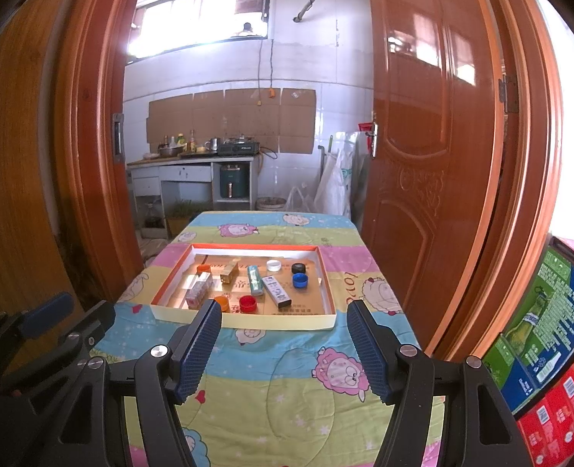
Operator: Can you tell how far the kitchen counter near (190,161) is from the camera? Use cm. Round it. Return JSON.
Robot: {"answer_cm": 174}
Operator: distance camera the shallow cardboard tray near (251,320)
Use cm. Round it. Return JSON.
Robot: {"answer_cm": 33}
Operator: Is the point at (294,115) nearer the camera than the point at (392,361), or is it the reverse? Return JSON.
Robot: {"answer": "point at (392,361)"}
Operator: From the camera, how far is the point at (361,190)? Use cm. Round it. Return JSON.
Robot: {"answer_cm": 179}
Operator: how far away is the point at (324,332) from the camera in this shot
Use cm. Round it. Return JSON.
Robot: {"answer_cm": 34}
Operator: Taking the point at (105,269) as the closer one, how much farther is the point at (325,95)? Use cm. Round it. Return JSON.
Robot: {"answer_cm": 167}
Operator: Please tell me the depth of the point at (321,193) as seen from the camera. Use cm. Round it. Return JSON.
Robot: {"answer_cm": 174}
